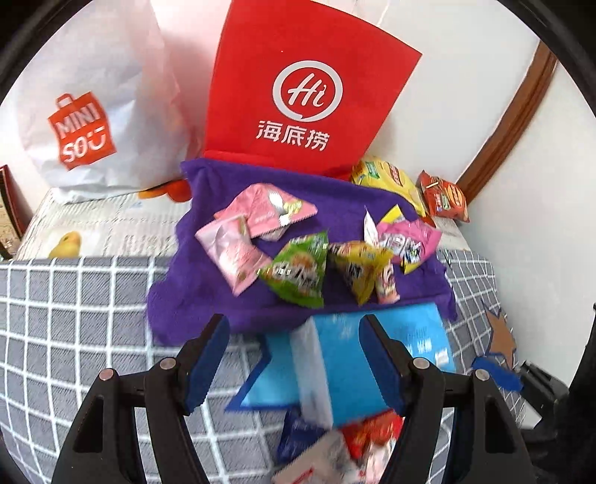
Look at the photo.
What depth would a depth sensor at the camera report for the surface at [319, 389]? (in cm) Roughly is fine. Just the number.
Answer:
15
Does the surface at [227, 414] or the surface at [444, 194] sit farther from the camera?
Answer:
surface at [444, 194]
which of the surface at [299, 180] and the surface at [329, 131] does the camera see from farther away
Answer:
surface at [299, 180]
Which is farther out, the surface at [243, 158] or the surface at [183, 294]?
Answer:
surface at [243, 158]
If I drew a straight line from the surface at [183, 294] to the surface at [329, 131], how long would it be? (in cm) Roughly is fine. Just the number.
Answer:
26
